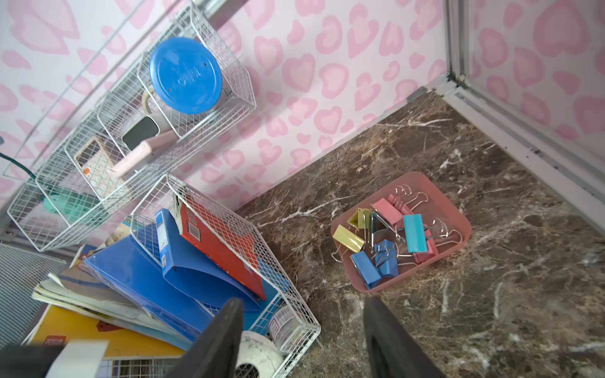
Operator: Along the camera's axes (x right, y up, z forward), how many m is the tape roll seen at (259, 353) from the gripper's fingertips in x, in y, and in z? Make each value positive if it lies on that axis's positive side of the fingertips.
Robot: (-0.064, -0.188, 0.235)
